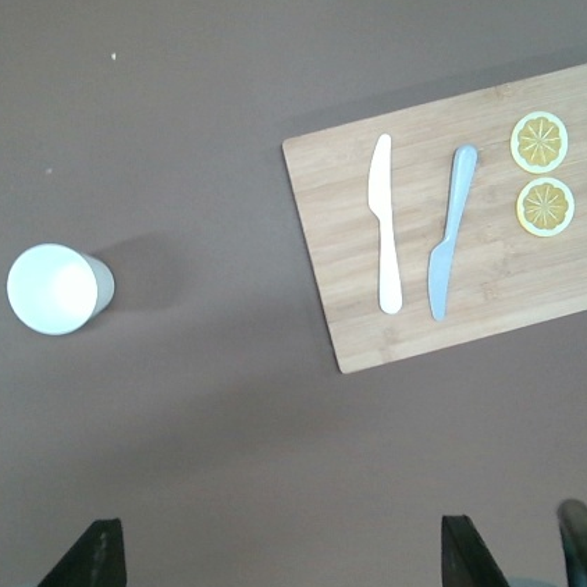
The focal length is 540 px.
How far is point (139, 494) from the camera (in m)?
0.567
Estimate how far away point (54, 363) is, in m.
0.546
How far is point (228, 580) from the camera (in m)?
0.584
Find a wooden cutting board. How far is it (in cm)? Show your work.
Position in the image: (466, 216)
Edges: (442, 99), (502, 333)
Size in pixels = √((502 - 442)² + (333 - 99)²) = 242 px
True size ≈ 24.0 cm
Distance from the camera = focal length · true size / size in pixels = 540 · 24.0 / 242 = 53.6 cm
